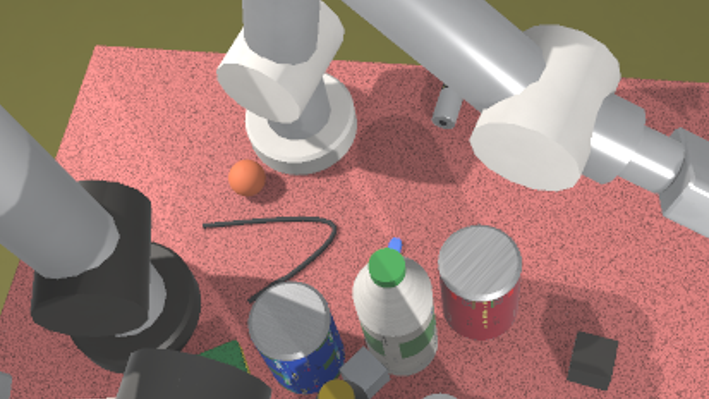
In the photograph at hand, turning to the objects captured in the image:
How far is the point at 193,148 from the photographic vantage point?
1.06 m

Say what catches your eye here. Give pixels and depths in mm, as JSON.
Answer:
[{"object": "battery", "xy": [447, 109], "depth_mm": 1020}, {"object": "block", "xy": [366, 372], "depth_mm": 888}, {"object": "ball", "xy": [246, 178], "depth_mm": 996}, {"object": "cube", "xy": [593, 360], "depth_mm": 864}]

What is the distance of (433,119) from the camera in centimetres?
102.8

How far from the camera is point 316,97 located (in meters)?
0.97

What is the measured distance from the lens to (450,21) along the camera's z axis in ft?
2.35

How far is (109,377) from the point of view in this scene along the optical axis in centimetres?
95.0

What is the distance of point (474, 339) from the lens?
919mm

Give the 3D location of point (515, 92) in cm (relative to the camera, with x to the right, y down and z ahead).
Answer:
(12.5, -8.3, 73.2)

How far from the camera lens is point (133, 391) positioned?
55.8cm

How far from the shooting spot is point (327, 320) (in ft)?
2.74

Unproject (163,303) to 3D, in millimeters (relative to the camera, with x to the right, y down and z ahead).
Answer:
(-189, 103, 941)
